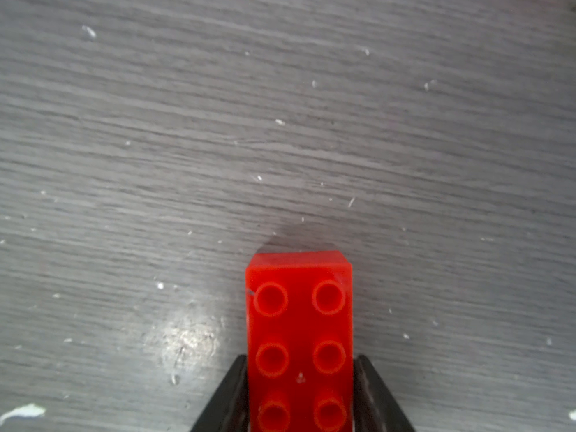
(1) How far off are the gripper fingertips from the red brick at (x=300, y=303) (centimeters)?
Solution: 3.5 centimeters
